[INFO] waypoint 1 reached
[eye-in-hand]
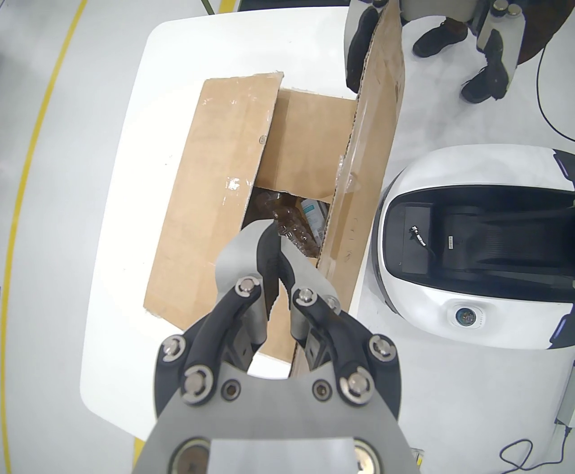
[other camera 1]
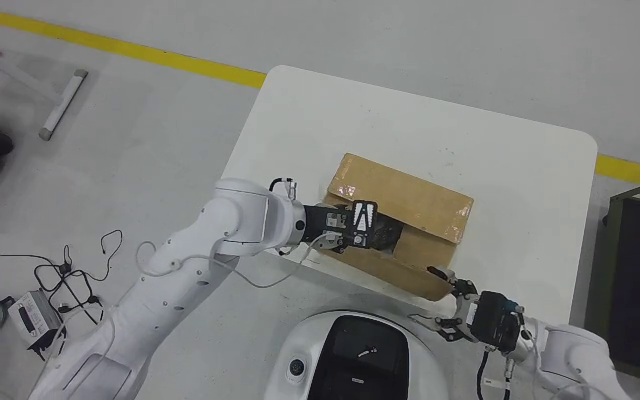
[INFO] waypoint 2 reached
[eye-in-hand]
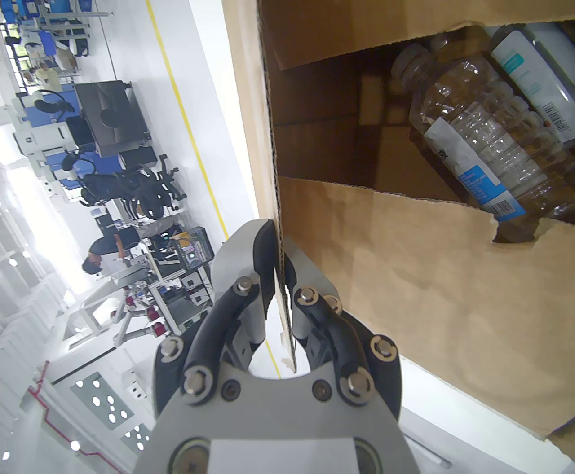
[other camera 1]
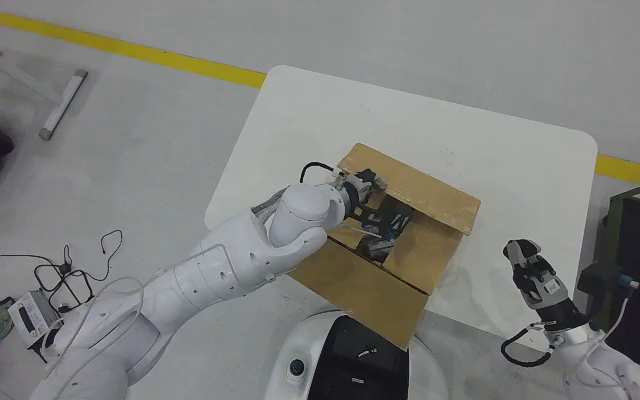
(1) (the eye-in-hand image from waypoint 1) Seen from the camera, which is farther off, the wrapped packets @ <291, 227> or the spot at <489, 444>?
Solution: The spot at <489, 444>.
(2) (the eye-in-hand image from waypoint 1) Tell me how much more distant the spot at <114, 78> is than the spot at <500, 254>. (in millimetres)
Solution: Approx. 777 millimetres.
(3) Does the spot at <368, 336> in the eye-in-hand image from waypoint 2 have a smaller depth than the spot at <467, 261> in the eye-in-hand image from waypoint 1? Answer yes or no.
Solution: Yes.
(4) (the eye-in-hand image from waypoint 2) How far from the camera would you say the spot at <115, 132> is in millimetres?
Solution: Approx. 2653 millimetres.
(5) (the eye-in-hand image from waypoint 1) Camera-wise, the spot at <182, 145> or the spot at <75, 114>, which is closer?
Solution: The spot at <182, 145>.
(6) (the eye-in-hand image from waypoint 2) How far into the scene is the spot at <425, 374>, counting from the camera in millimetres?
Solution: Approx. 308 millimetres.
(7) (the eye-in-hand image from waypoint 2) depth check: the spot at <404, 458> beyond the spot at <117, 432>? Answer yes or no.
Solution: No.
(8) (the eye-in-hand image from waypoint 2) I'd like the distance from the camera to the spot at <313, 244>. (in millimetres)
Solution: Approx. 163 millimetres.
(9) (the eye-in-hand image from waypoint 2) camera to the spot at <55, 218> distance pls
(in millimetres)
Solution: Approx. 3399 millimetres.
